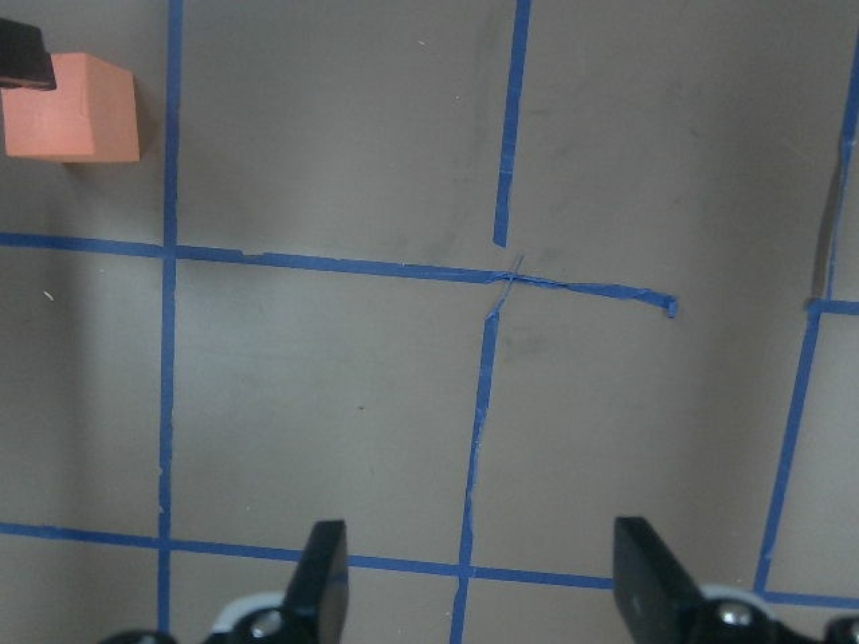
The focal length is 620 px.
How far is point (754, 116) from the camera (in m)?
0.44
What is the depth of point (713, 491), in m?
0.49
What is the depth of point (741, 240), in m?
0.45
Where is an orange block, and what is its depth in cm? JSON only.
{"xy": [82, 121], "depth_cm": 39.5}
